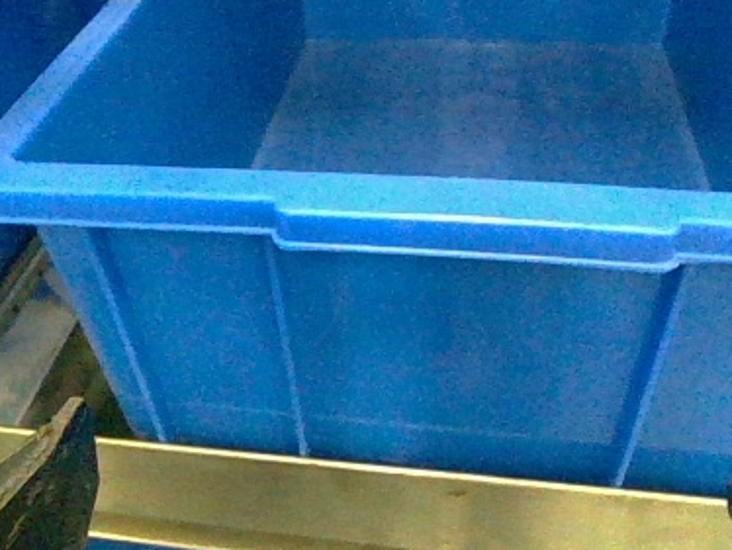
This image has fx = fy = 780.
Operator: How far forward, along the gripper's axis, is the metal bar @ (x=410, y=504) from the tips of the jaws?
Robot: 16.0 centimetres.
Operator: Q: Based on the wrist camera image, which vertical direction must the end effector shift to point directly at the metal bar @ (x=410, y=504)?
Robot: In the picture, down.
